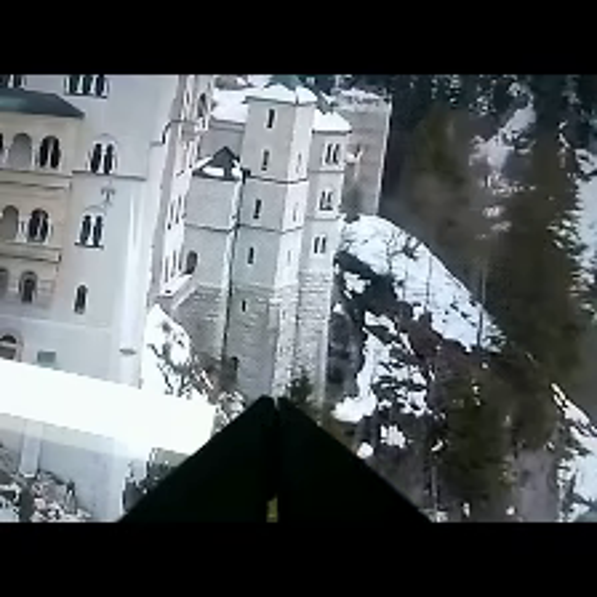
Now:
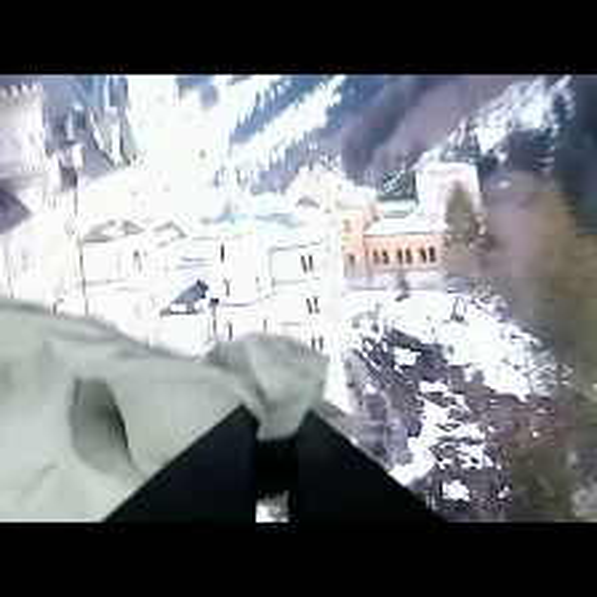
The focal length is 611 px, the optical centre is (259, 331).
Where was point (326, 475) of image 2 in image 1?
on the gripper
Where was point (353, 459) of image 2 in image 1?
on the gripper
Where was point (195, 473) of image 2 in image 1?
on the gripper
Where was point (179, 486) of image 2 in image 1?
on the gripper
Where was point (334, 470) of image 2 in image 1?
on the gripper
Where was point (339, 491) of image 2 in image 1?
on the gripper
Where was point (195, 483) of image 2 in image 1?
on the gripper
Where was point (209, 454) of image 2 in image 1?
on the gripper
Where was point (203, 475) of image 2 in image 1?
on the gripper
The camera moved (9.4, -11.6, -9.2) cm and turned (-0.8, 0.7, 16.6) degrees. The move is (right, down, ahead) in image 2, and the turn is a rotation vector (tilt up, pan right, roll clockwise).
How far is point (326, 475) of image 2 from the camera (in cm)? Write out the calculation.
Match in image 1: it moves with the camera, so can't triangulate
Depth by eye: about 11.7 cm
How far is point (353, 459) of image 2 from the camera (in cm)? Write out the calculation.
Match in image 1: it moves with the camera, so can't triangulate
Depth by eye: about 12.3 cm
